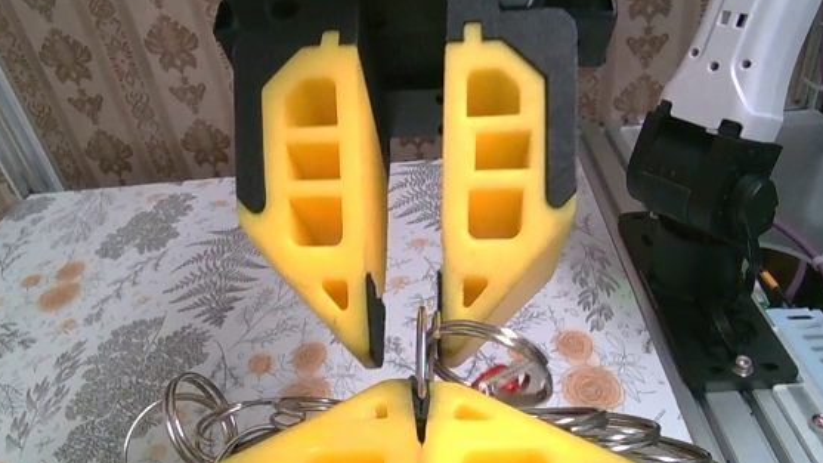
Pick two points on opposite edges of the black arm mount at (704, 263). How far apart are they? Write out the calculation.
Real size ≈ 17.2 cm
Opposite edges: (695, 127), (714, 389)
Size in pixels = √((714 − 695)² + (389 − 127)²) = 263 px
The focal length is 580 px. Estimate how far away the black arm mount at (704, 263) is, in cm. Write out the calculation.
Distance from the camera = focal length × real size ÷ size in pixels = 580 × 17.2 ÷ 263 = 37.9 cm
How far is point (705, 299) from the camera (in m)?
0.42
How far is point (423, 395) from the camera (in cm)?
8.3
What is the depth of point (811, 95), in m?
0.64
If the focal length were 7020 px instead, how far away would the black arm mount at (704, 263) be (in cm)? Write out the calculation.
Distance from the camera = focal length × real size ÷ size in pixels = 7020 × 17.2 ÷ 263 = 459.1 cm
